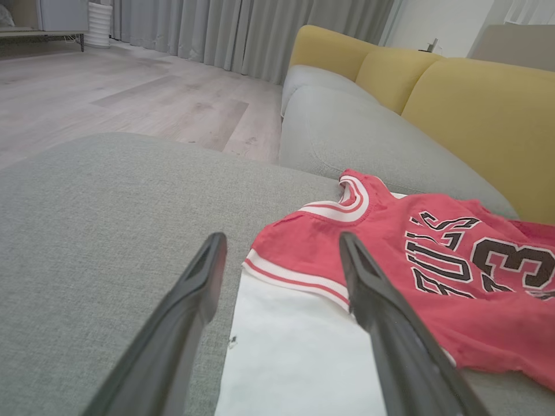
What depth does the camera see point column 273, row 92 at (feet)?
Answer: 9.8 feet
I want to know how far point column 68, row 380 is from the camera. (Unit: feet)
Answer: 0.4 feet
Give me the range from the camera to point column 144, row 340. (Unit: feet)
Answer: 0.2 feet
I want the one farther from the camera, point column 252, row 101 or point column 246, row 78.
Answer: point column 246, row 78
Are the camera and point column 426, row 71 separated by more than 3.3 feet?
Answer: yes
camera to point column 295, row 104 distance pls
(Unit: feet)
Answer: 4.0 feet
